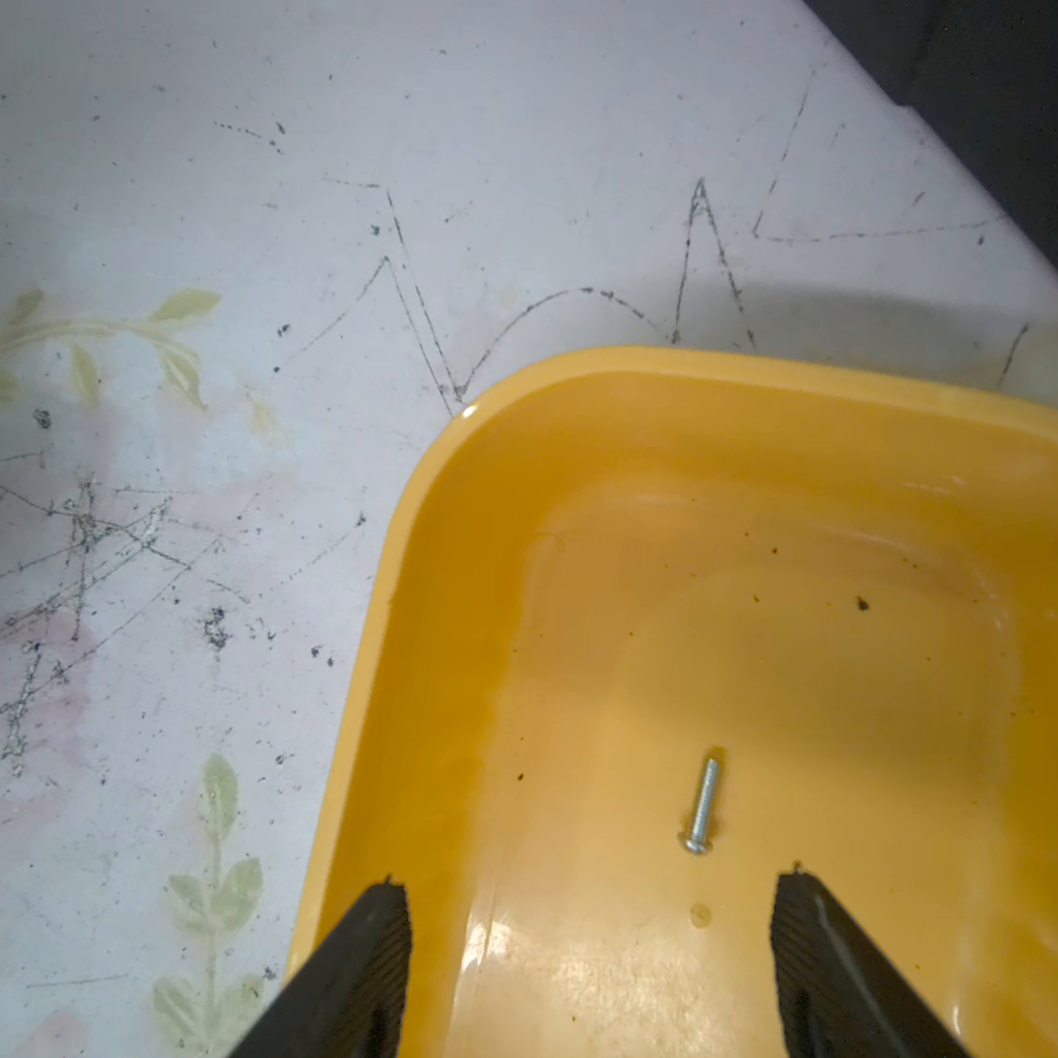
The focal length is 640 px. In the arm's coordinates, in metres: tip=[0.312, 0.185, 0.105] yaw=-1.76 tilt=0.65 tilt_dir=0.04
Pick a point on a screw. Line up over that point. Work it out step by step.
Screw: at (697, 841)
Going straight down, the gripper lands at: (639, 799)
Error right in the image ≈ 0.016 m
Error up in the image ≈ -0.009 m
Image right, in the arm's axes = (cos(yaw), sin(yaw)) = (cos(-1.76), sin(-1.76)) = (-0.188, -0.982)
Image up, in the arm's axes = (-sin(yaw), cos(yaw)) = (0.982, -0.188)
Move = error right × image right + error up × image up = 0.016 × (-0.188, -0.982) + (-0.009) × (0.982, -0.188) = (-0.012, -0.014) m
Goal = tip + move = (0.312, 0.185) + (-0.012, -0.014) = (0.300, 0.171) m
Length of the move = √((-0.012)² + (-0.014)²) = 0.018 m
Already lined up (within 0.02 m)? 0.018 < 0.02, so yes
